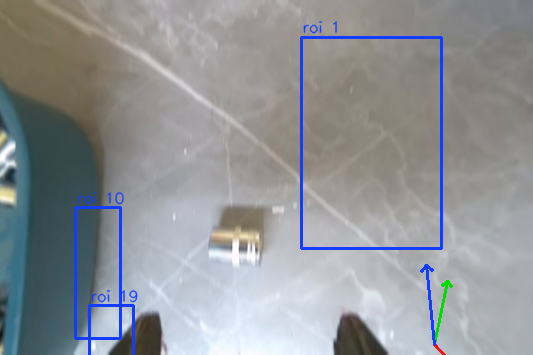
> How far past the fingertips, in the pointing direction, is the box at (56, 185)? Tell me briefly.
Close to 54 mm.
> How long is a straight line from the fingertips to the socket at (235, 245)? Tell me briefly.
Approximately 72 mm.
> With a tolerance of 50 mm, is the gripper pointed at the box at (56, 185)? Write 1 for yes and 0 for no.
0
